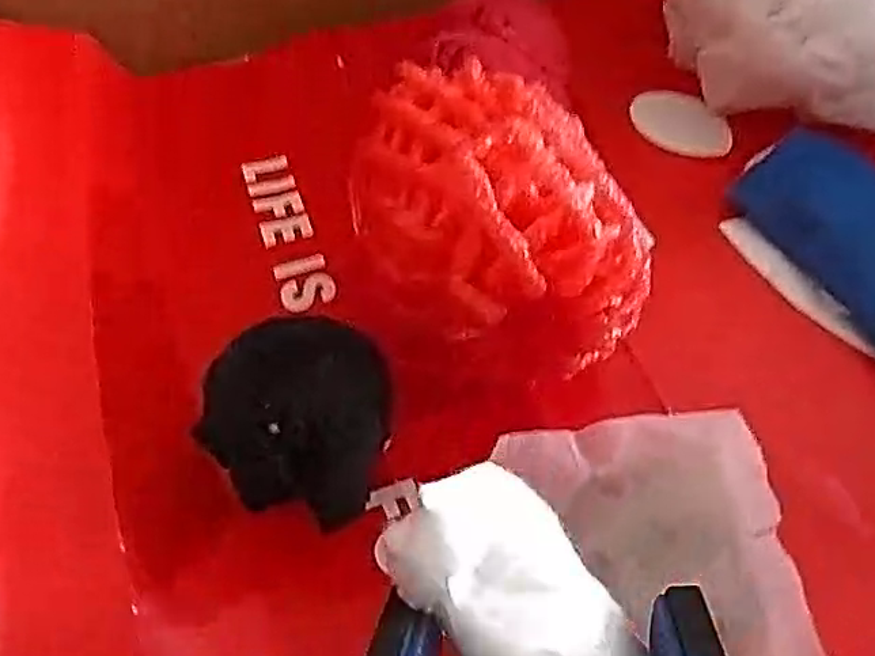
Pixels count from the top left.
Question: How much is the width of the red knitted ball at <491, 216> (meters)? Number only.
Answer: 0.043

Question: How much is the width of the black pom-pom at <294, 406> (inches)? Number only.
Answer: 1.3

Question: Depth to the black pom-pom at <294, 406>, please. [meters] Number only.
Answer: 0.134

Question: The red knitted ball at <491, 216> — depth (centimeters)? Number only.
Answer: 12.8

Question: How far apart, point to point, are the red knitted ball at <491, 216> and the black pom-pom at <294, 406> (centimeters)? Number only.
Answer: 4.4

